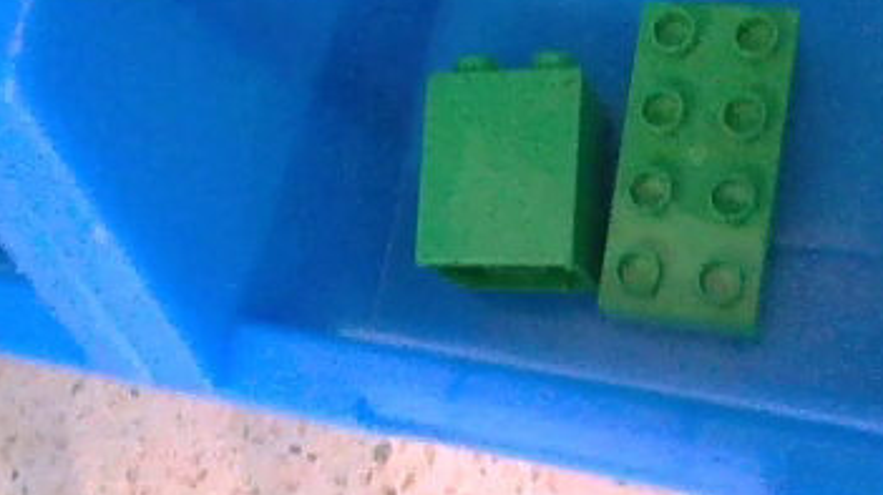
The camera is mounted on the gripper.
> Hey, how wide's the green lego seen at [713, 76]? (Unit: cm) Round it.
Around 3 centimetres across.
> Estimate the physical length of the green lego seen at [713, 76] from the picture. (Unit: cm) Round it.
close to 6 centimetres
